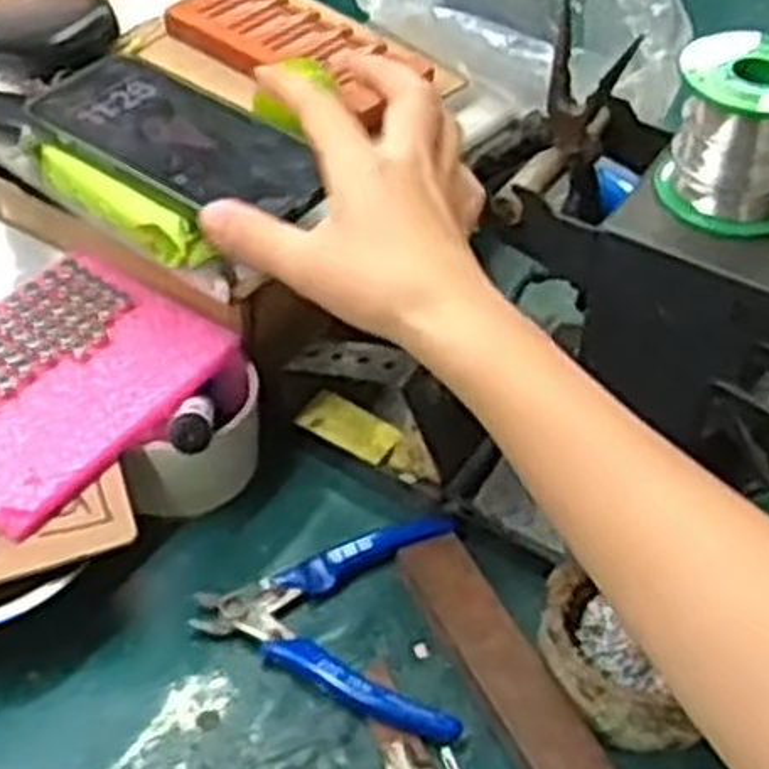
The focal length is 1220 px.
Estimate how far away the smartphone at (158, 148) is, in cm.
58.7
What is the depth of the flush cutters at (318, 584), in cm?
52.4
